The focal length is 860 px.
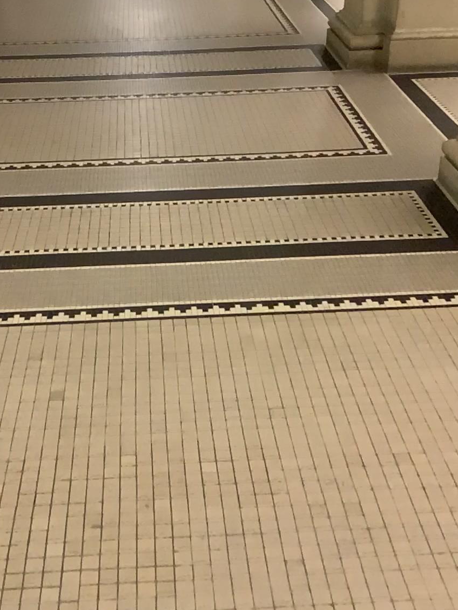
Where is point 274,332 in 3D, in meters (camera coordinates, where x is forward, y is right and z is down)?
(3.01, 0.15, 0.09)

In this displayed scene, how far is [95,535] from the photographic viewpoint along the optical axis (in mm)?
2197

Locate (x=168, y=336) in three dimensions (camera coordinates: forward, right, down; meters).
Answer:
(2.98, -0.21, 0.11)

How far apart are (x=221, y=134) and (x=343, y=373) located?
7.23 feet

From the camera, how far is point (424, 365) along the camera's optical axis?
2.85 m

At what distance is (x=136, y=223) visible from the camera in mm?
3750

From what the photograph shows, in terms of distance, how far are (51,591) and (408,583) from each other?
82 cm

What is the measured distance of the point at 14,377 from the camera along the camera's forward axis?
2776 mm

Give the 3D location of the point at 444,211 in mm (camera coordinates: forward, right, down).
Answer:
(3862, 951, -417)

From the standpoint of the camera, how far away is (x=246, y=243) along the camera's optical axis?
358cm

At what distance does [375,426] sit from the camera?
2.58 meters

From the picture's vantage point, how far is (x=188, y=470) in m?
2.41

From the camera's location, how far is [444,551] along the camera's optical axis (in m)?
2.17

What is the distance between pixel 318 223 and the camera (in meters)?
3.74

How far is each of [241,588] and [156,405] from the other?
73cm
